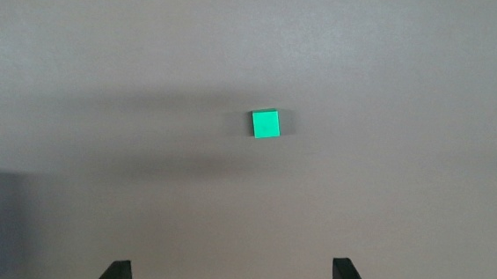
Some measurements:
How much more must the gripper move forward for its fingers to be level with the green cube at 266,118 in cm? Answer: 32.1 centimeters.
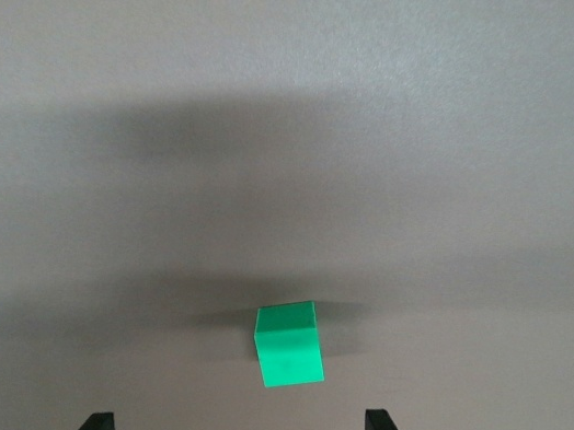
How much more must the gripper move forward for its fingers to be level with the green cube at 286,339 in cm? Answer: 7.7 centimeters.
